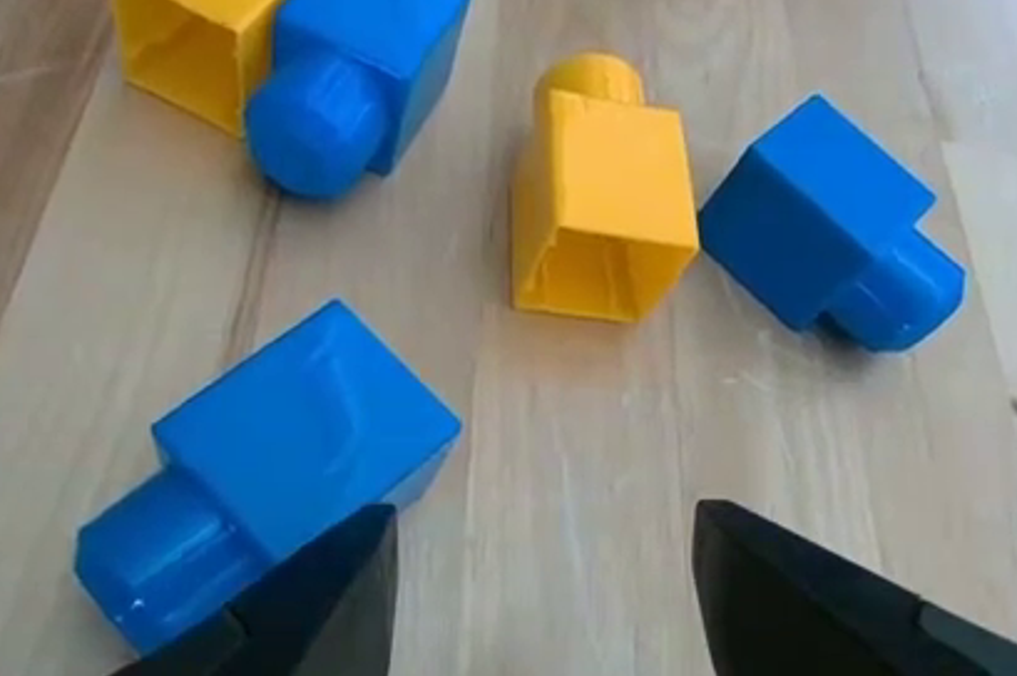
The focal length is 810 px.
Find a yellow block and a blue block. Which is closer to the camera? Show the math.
Yellow block: pixel (605, 182), depth ≈ 16.3 cm
Blue block: pixel (274, 483), depth ≈ 12.2 cm
Depths: 12.2 < 16.3
Closer to the camera: blue block
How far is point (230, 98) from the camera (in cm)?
17.9
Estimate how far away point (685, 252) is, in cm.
16.2
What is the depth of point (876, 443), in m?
0.189
